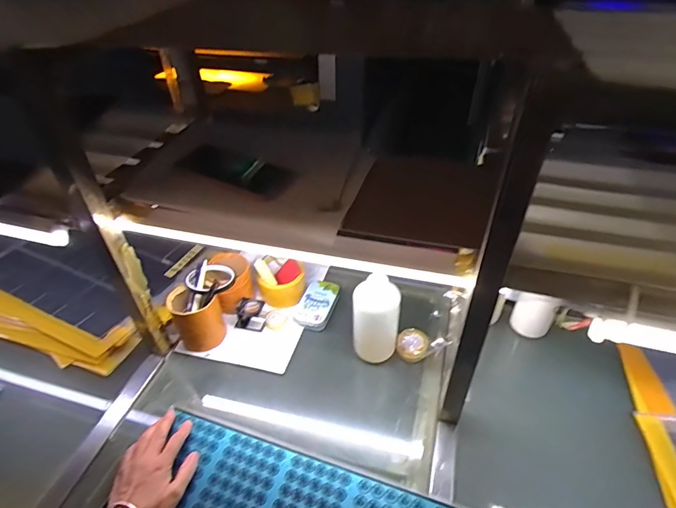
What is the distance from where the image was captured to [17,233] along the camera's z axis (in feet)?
2.012

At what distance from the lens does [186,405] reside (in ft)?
2.265

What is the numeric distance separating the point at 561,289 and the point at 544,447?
0.531 m

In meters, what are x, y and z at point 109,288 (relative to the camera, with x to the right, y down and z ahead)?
(-0.487, 0.072, 0.873)

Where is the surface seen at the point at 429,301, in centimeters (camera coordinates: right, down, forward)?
(18.1, 9.4, 81.5)

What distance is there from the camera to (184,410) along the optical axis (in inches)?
26.33

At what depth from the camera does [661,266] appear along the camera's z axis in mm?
425

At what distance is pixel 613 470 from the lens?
74.3 centimetres

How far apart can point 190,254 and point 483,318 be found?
0.698 m

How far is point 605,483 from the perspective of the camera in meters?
0.744

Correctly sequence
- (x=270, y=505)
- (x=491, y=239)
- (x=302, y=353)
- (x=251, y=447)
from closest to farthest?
(x=491, y=239), (x=270, y=505), (x=251, y=447), (x=302, y=353)

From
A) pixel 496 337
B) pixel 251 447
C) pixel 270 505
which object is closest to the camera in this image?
pixel 270 505

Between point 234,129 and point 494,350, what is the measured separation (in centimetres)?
68.2

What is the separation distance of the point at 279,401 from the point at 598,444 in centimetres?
59.3

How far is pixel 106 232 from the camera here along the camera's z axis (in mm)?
583

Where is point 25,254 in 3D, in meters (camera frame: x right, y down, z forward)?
(-0.772, 0.001, 1.012)

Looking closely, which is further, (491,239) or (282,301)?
(282,301)

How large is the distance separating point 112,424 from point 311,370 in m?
0.325

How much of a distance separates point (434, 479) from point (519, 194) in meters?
0.425

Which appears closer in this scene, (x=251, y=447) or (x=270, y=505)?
(x=270, y=505)

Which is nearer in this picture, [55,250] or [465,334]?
[465,334]

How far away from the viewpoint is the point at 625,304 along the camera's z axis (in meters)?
0.402

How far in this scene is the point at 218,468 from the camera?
59.0 centimetres
